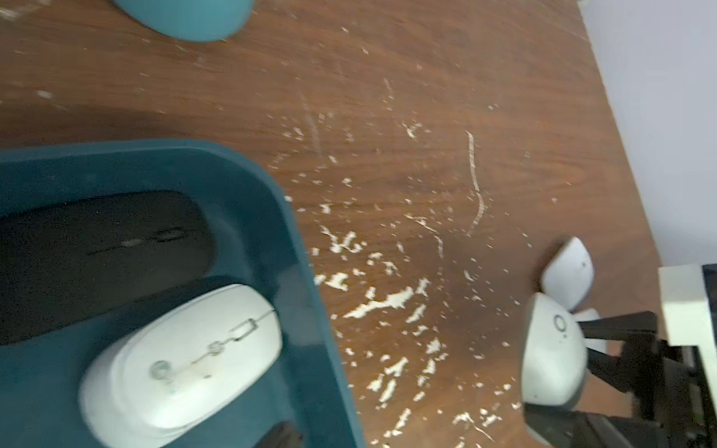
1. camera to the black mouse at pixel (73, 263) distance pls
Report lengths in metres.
0.218 metres
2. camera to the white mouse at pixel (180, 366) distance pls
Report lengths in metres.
0.221 metres
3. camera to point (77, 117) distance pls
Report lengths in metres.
0.264 metres
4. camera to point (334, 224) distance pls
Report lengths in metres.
0.324 metres
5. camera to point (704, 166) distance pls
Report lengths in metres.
0.559 metres
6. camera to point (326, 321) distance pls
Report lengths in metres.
0.231 metres
